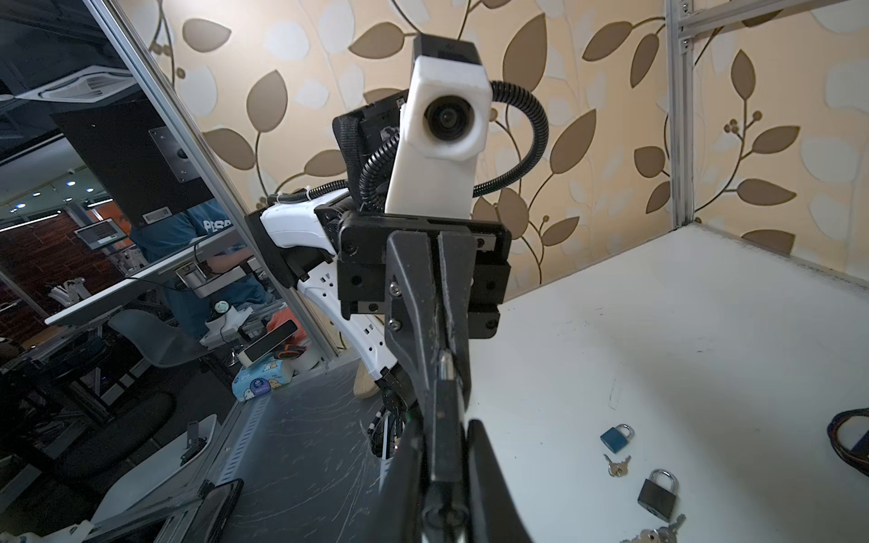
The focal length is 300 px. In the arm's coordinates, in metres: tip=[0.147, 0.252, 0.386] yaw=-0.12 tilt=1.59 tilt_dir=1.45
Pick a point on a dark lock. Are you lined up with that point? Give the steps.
Dark lock: pixel (441, 451)
Where the gripper would land if it went straight down: (442, 437)
Gap right in the image ≈ 0.005 m
Gap up in the image ≈ -0.014 m
Image right, in the arm's axes = (cos(yaw), sin(yaw)) = (cos(-0.12), sin(-0.12)) = (0.993, -0.120)
Image up, in the arm's axes = (-sin(yaw), cos(yaw)) = (0.120, 0.993)
Move = gap right × image right + gap up × image up = 0.005 × (0.993, -0.120) + (-0.014) × (0.120, 0.993) = (0.003, -0.015) m
Target = tip + move = (0.147, 0.252) + (0.003, -0.015) = (0.150, 0.237) m
Distance to move = √(0.003² + (-0.015)²) = 0.015 m
Lined up (within 0.02 m)? 0.015 < 0.02, so yes
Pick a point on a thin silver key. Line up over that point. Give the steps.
Thin silver key: pixel (444, 367)
Where the gripper would land if it went straight down: (442, 437)
Gap right in the image ≈ 0.004 m
Gap up in the image ≈ 0.017 m
Image right, in the arm's axes = (cos(yaw), sin(yaw)) = (cos(-0.12), sin(-0.12)) = (0.993, -0.120)
Image up, in the arm's axes = (-sin(yaw), cos(yaw)) = (0.120, 0.993)
Move = gap right × image right + gap up × image up = 0.004 × (0.993, -0.120) + 0.017 × (0.120, 0.993) = (0.006, 0.016) m
Target = tip + move = (0.147, 0.252) + (0.006, 0.016) = (0.153, 0.268) m
Distance to move = √(0.006² + 0.016²) = 0.017 m
Already lined up (within 0.02 m)? 0.017 < 0.02, so yes
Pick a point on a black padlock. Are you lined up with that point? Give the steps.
Black padlock: pixel (659, 493)
Where the gripper would land if it went straight down: (442, 437)
Gap right in the image ≈ 0.145 m
Gap up in the image ≈ 0.149 m (as if seen from straight overhead; perspective puts the point's pixel below the landing spot)
Image right, in the arm's axes = (cos(yaw), sin(yaw)) = (cos(-0.12), sin(-0.12)) = (0.993, -0.120)
Image up, in the arm's axes = (-sin(yaw), cos(yaw)) = (0.120, 0.993)
Move = gap right × image right + gap up × image up = 0.145 × (0.993, -0.120) + 0.149 × (0.120, 0.993) = (0.162, 0.131) m
Target = tip + move = (0.147, 0.252) + (0.162, 0.131) = (0.309, 0.383) m
Distance to move = √(0.162² + 0.131²) = 0.208 m
Lined up (within 0.02 m)? 0.208 ≥ 0.02, so no
